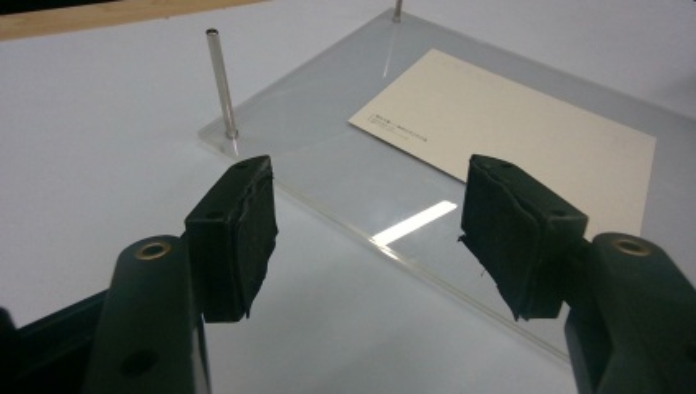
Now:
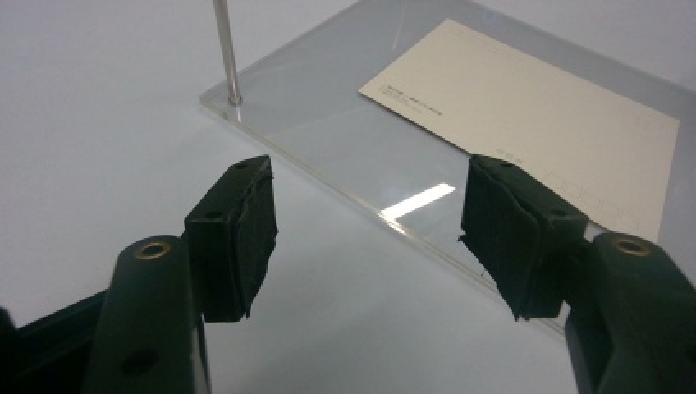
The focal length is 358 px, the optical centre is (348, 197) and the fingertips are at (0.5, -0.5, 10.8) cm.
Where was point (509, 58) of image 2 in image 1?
[492, 83]
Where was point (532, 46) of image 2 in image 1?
[513, 72]
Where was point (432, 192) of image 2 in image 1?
[421, 217]
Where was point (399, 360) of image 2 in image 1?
[393, 380]
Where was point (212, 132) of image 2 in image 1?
[210, 164]
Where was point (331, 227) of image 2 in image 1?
[324, 253]
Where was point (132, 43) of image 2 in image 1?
[133, 84]
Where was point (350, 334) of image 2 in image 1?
[344, 354]
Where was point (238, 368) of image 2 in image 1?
[237, 389]
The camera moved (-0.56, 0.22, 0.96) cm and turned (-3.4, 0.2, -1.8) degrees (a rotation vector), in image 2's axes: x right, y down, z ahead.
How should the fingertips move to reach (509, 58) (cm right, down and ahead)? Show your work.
Match in image 1: (492, 83)
Lens distortion: small
With the camera's turn undone = (492, 83) rotated by (3.4, -0.2, 1.8) degrees = (497, 64)
Shift in x = 497 - 509 = -12 px
Pixels from centre = 497 - 348 = 149 px
Depth = (focal length × move right - pixels from centre × move ahead) / shift = (358 × (-0.56) - 149 × 0.96) / (-12) = (-200.48 - 143.04) / (-12) = -343.52 / (-12) = 28.6 cm
Right of the camera ≈ 13.0 cm
Down from the camera ≈ -11.2 cm
Offset = (right, down, depth) - fingertips = (13.0, -11.2, 28.6) - (0.5, -0.5, 10.8) = (12.5, -10.7, 17.8) cm
Between the fingers? no
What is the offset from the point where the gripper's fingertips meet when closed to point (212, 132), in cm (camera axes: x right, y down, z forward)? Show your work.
Match in image 1: (210, 164)
Lens distortion: small
With the camera's turn undone = (210, 164) rotated by (3.4, -0.2, 1.8) degrees = (209, 138)
Shift in y = 138 - 132 = 6 px, too small to triangulate
Depth ≈ 19.8 cm
Right of the camera = (x - centre x) × depth / focal length = (212 - 348) × 19.8 / 358 = -7.5 cm
Down from the camera = (y - centre y) × depth / focal length = (132 - 197) × 19.8 / 358 = -3.6 cm
Offset = (right, down, depth) - fingertips = (-7.5, -3.6, 19.8) - (0.5, -0.5, 10.8) = (-8.0, -3.1, 9.0) cm
Between the fingers? no
